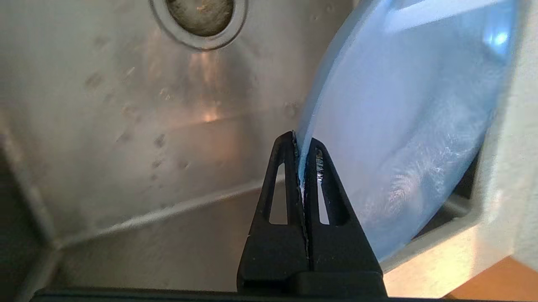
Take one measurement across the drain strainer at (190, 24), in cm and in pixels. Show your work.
Actual span ≈ 10.4 cm
Edge pixels: (160, 24), (242, 24)
Span in the image = 242 − 160 = 82 px
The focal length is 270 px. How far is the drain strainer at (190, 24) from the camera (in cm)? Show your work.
Depth = focal length × actual span ÷ span in the image = 270 × 10.4 ÷ 82 = 34.2 cm
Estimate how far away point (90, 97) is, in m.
0.323
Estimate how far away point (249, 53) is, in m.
0.383
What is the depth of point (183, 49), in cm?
35.1
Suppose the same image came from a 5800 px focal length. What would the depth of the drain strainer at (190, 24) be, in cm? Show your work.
Depth = focal length × actual span ÷ span in the image = 5800 × 10.4 ÷ 82 = 735.6 cm
